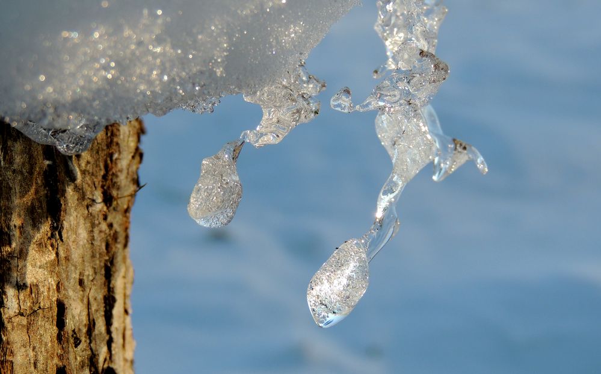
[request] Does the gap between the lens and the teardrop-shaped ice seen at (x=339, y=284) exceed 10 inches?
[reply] No.
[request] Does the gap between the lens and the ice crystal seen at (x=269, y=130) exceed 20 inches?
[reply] No.
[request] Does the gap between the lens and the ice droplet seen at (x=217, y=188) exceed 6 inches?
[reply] Yes.
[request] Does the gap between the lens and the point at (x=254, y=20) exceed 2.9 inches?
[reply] Yes.
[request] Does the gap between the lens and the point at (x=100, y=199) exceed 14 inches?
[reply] No.
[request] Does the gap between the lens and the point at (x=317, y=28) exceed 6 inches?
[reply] Yes.
